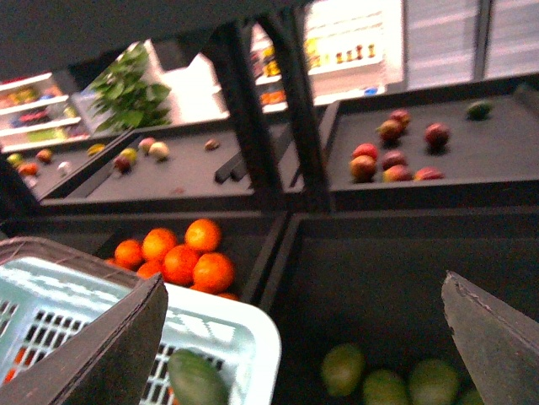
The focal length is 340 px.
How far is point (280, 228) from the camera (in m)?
0.85
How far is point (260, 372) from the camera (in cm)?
26.8
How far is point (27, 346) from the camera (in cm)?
44.6
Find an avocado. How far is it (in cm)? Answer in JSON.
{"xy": [194, 379], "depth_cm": 34.0}
